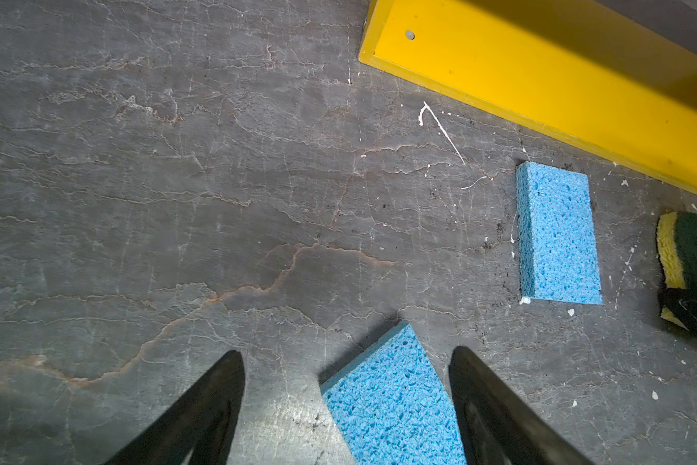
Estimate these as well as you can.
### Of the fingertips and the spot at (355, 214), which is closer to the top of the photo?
the spot at (355, 214)

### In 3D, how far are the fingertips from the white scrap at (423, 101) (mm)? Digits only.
237

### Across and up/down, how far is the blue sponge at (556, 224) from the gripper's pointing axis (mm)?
right: 199, down: 28

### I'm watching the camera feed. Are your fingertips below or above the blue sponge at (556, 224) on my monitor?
below

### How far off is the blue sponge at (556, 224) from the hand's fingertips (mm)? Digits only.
254

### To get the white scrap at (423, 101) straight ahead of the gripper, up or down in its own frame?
up

